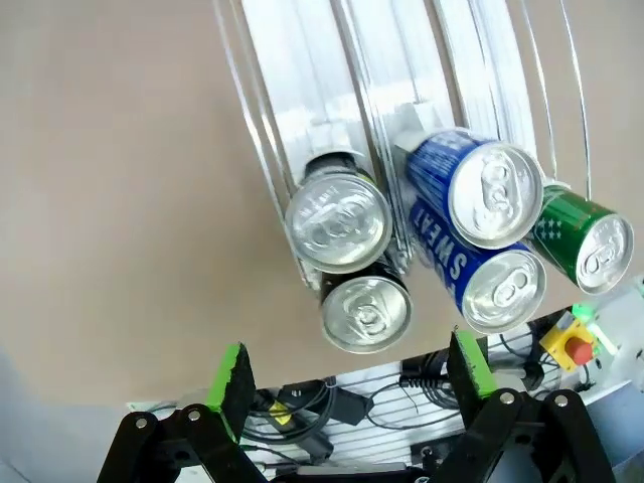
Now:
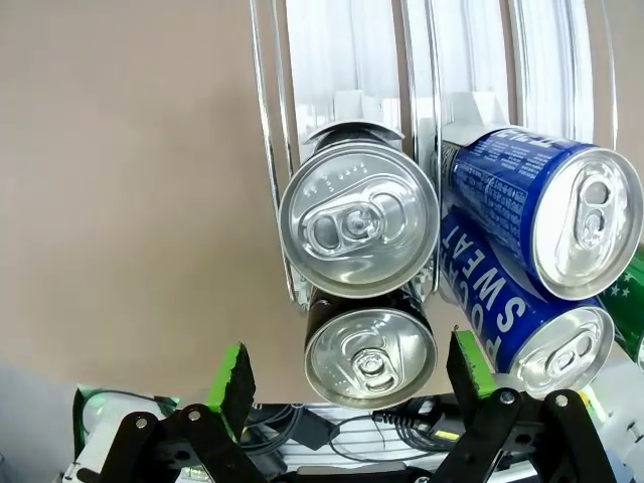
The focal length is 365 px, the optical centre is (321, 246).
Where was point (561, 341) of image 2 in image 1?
[499, 279]
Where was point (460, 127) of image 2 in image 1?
[408, 134]
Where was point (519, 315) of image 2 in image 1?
[463, 265]
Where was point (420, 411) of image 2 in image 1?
[441, 372]
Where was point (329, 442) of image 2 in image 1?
[366, 415]
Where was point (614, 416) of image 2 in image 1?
[622, 348]
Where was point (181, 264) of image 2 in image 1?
[214, 278]
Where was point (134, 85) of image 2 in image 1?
[148, 142]
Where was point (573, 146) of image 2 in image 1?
[470, 146]
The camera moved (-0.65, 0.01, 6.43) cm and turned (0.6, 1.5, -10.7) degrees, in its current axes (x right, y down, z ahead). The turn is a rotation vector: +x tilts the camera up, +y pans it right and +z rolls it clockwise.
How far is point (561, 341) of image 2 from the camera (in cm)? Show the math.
Same point in image 1: (499, 279)
Lens distortion: too large to triangulate
Depth ≈ 11.1 cm
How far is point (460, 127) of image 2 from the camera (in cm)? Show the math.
Same point in image 1: (408, 134)
Lens distortion: too large to triangulate
Depth ≈ 18.6 cm
